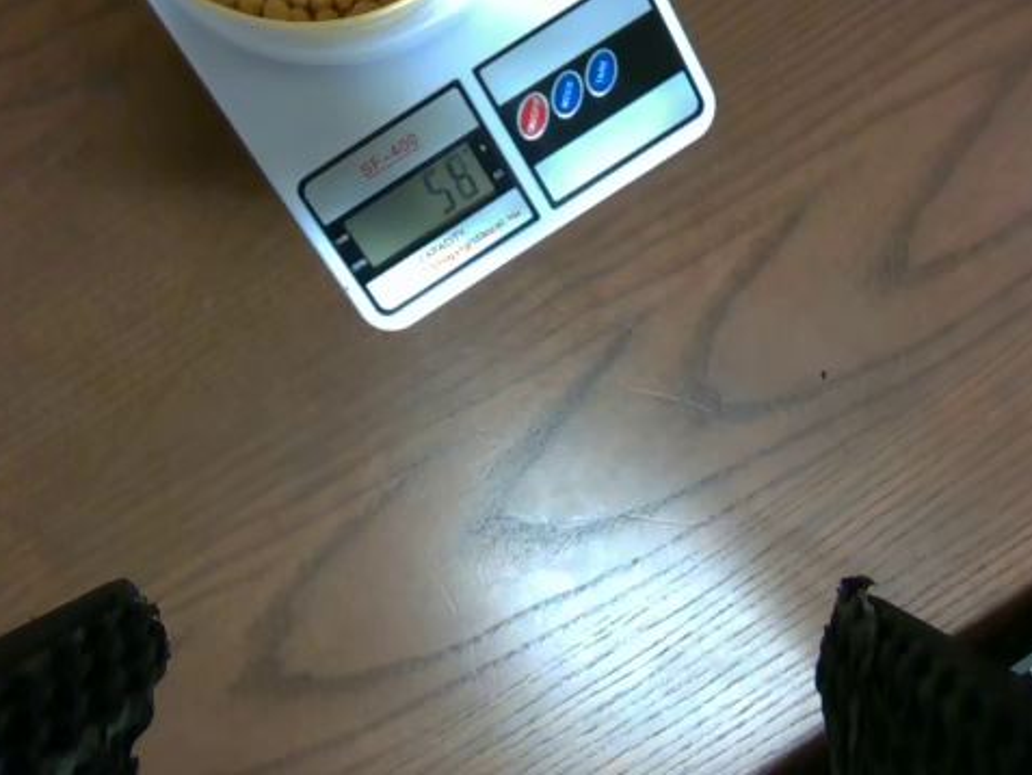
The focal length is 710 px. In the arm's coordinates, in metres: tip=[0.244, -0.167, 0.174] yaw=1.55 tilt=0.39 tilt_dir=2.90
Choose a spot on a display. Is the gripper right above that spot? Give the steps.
Display: pixel (446, 189)
Spot straight below the gripper: (454, 438)
Offset right in the image ≈ -0.004 m
Offset up in the image ≈ 0.092 m
Image right, in the arm's axes = (cos(yaw), sin(yaw)) = (cos(1.55), sin(1.55)) = (0.021, 1.000)
Image up, in the arm's axes = (-sin(yaw), cos(yaw)) = (-1.000, 0.021)
Move = offset right × image right + offset up × image up = -0.004 × (0.021, 1.000) + 0.092 × (-1.000, 0.021) = (-0.092, -0.002) m
Goal = tip + move = (0.244, -0.167) + (-0.092, -0.002) = (0.152, -0.169) m
Distance to move = √((-0.092)² + (-0.002)²) = 0.092 m
Lined up (within 0.02 m)? 0.092 ≥ 0.02, so no
